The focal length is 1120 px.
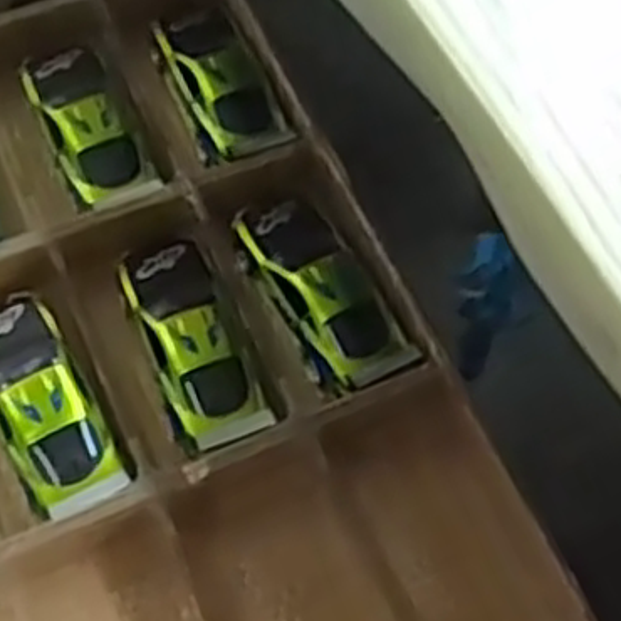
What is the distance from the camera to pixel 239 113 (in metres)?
0.643

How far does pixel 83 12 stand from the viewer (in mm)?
657

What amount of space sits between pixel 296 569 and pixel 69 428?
13.3 centimetres

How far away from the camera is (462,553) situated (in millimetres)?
577

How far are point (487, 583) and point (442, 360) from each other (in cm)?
11.4

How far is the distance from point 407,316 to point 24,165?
0.243 m

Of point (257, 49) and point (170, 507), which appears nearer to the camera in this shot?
point (170, 507)

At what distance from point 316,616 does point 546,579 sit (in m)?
0.117

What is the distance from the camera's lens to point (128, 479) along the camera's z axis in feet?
1.786

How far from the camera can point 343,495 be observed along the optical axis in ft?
1.848

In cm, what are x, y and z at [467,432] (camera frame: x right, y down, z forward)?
(8.1, 6.2, 58.0)

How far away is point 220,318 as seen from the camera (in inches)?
23.27

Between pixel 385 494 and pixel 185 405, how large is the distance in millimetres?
111

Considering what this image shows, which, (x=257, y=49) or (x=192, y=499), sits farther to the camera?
(x=257, y=49)

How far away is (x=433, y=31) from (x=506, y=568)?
0.944ft

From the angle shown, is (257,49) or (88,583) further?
(257,49)

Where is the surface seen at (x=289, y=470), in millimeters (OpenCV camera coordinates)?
(-10, 78, 551)

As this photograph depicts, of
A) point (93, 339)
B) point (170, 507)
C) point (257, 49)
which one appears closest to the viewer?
point (170, 507)

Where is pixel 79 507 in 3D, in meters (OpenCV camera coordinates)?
(-0.110, 0.094, 0.539)

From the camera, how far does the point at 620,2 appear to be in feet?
1.366

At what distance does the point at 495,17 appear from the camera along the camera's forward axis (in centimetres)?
41.2

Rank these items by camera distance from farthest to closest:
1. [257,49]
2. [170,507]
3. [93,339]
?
[257,49] > [93,339] > [170,507]

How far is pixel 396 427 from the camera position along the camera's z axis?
0.575 meters
